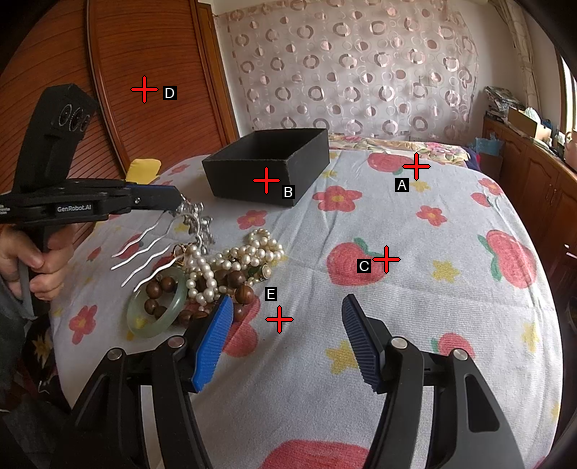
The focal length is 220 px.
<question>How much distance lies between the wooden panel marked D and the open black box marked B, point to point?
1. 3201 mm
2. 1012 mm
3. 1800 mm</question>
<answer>2. 1012 mm</answer>
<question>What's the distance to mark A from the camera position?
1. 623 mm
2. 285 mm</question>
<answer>2. 285 mm</answer>
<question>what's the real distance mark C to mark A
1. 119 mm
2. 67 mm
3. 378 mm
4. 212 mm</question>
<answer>4. 212 mm</answer>
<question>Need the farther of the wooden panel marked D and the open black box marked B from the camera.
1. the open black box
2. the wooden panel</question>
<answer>2. the wooden panel</answer>
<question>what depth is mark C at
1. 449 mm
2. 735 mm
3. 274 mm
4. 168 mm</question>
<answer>4. 168 mm</answer>
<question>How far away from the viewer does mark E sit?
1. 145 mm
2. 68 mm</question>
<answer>1. 145 mm</answer>
